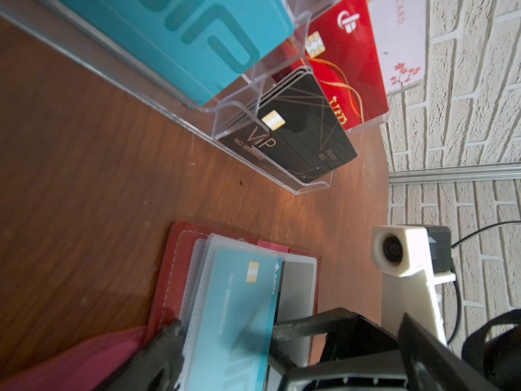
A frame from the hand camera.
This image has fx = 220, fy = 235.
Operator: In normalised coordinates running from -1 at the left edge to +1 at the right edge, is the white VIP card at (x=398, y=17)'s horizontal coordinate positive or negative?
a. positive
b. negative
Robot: a
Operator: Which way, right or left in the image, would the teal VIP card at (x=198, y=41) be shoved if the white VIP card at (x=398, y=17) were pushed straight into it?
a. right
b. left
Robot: b
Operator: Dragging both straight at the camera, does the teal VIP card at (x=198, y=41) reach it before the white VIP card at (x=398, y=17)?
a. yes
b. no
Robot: a
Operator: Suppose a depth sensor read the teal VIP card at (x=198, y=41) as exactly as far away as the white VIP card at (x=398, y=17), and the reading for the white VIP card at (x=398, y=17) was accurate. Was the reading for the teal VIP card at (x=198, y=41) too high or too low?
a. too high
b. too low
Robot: a
